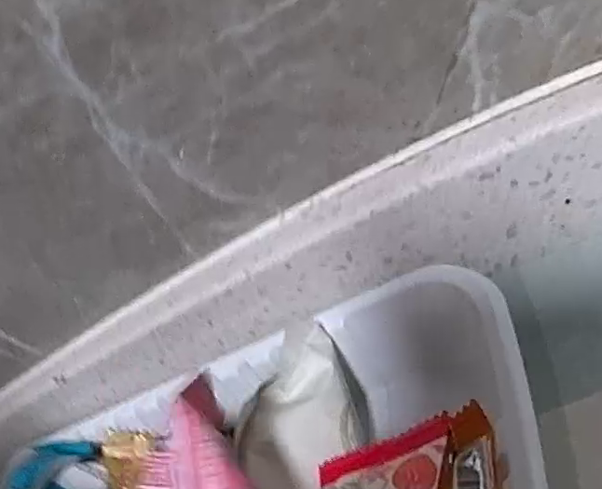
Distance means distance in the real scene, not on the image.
| Euclidean the point at (239, 376)–the point at (203, 278) | 3.7 cm |
| the point at (239, 376) distance from viewpoint | 19.9 cm |
| estimated depth of the point at (306, 250) | 17.9 cm |
| measured depth of the point at (415, 216) | 16.7 cm |
| measured distance the point at (214, 33) to the point at (306, 250) | 7.2 cm |
